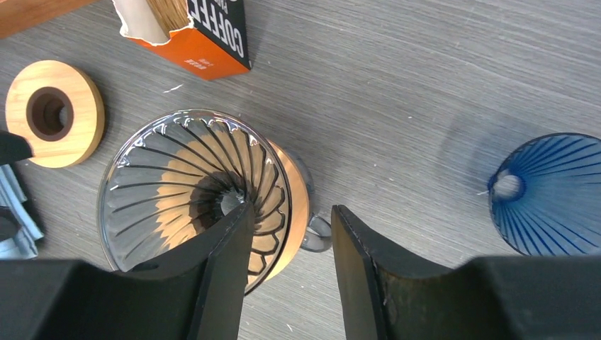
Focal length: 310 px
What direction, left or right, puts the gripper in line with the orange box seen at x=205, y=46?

left

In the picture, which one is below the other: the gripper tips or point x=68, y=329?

point x=68, y=329

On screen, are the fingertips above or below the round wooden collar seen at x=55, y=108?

below

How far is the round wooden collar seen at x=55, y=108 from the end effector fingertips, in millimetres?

365 mm

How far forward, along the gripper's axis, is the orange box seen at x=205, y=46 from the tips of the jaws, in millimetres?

143 mm

